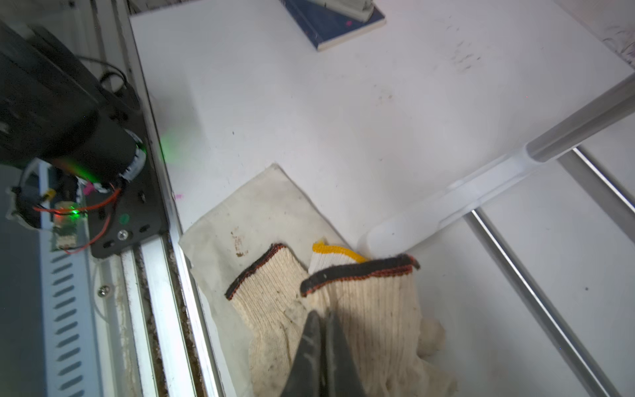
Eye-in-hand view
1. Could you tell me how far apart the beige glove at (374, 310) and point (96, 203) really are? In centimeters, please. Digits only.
29.5
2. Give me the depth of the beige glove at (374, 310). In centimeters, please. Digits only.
10.3
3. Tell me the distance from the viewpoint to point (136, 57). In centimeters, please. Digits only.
32.4
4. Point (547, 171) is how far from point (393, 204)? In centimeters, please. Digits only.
21.6
